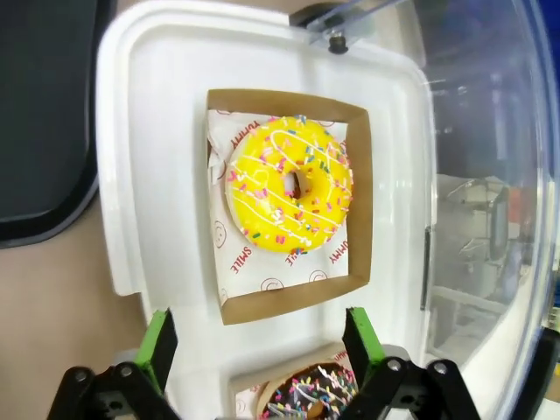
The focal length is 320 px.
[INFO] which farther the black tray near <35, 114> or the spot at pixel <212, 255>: the spot at pixel <212, 255>
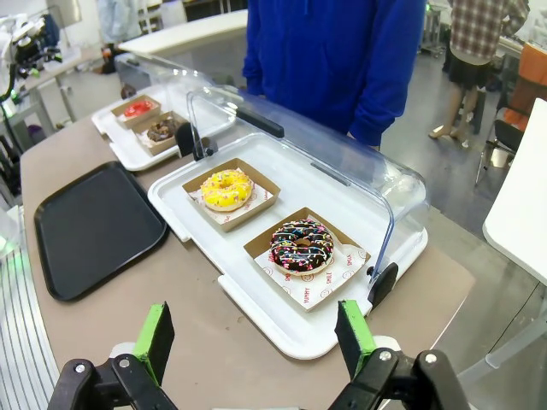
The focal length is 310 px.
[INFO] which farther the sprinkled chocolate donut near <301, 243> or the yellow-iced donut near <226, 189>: the yellow-iced donut
